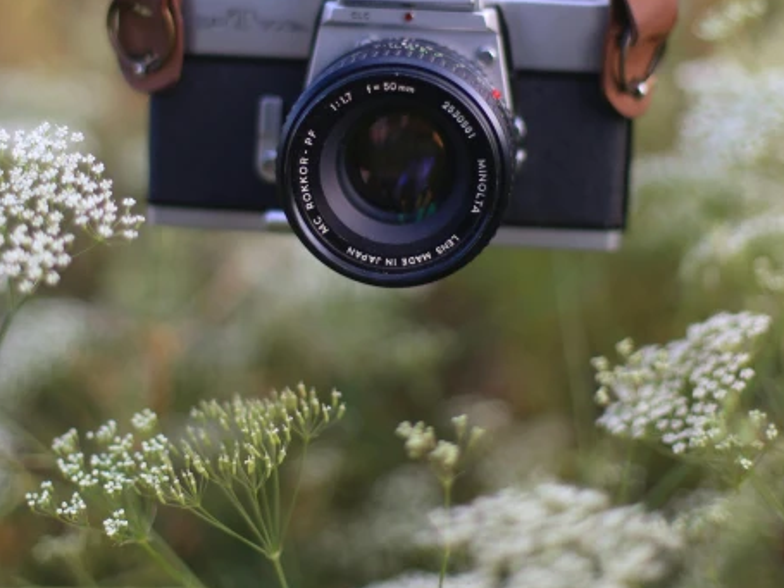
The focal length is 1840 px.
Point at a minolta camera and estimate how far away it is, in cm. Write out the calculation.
Pixel: (392, 107)
Opposite edges: (154, 97), (629, 125)
Size in the image = √((629 - 154)² + (125 - 97)²) = 476 px
True size ≈ 13.7 cm
Distance from the camera = focal length × true size / size in the image = 1840 × 13.7 / 476 = 53.0 cm
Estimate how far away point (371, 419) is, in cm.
69.2
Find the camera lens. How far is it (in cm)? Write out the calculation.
Pixel: (397, 162)
Opposite edges: (348, 275), (447, 49)
Size in the image = √((447 - 348)² + (275 - 49)²) = 247 px
True size ≈ 6.7 cm
Distance from the camera = focal length × true size / size in the image = 1840 × 6.7 / 247 = 49.9 cm
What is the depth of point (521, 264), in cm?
69.6
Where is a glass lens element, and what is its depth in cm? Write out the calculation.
Pixel: (398, 164)
Opposite edges: (359, 121), (438, 207)
Size in the image = √((438 - 359)² + (207 - 121)²) = 117 px
True size ≈ 3.3 cm
Distance from the camera = focal length × true size / size in the image = 1840 × 3.3 / 117 = 51.9 cm
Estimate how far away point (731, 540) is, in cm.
55.0
